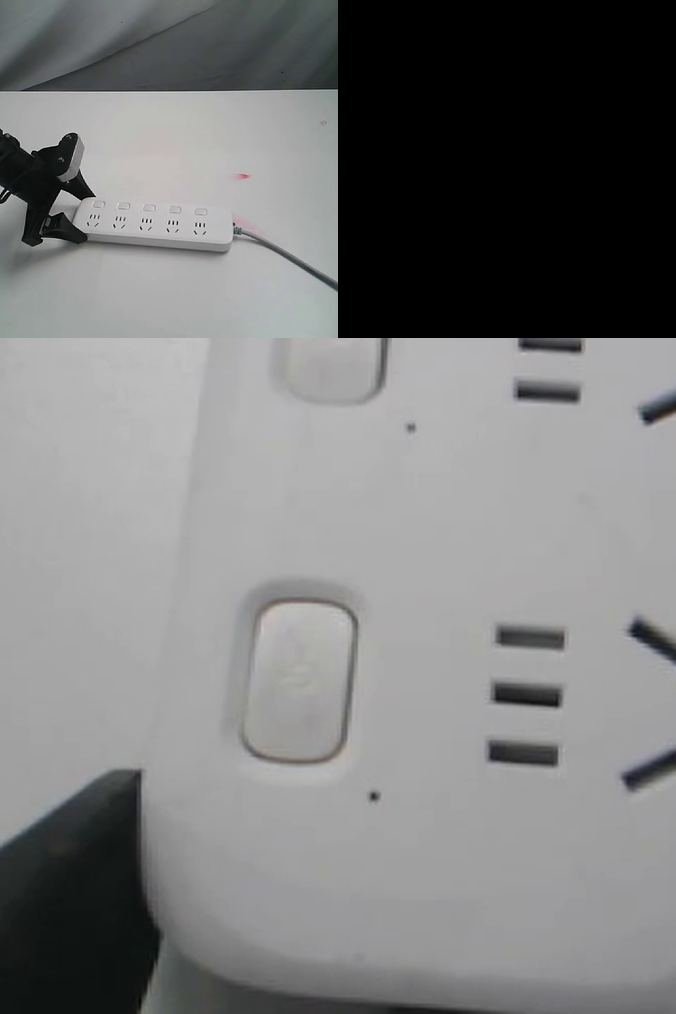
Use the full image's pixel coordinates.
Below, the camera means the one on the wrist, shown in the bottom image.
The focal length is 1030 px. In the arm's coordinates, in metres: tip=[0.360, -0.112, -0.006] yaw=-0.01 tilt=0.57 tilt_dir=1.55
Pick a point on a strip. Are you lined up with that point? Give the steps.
Strip: pixel (468, 532)
Going straight down, the gripper lands at: (478, 887)
Error right in the image ≈ -0.001 m
Error up in the image ≈ 0.038 m
Image right, in the arm's axes = (cos(yaw), sin(yaw)) = (cos(-0.01), sin(-0.01)) = (1.000, -0.010)
Image up, in the arm's axes = (-sin(yaw), cos(yaw)) = (0.010, 1.000)
Move = error right · image right + error up · image up = -0.001 · (1.000, -0.010) + 0.038 · (0.010, 1.000) = (-0.001, 0.038) m
Target = tip + move = (0.360, -0.112) + (-0.001, 0.038) = (0.359, -0.074) m
Distance to move = √((-0.001)² + 0.038²) = 0.038 m
Lined up (within 0.02 m)? 0.038 ≥ 0.02, so no
